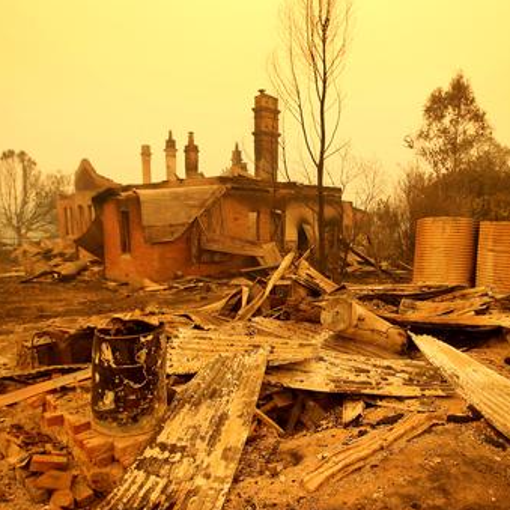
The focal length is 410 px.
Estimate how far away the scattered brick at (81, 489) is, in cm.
299.8
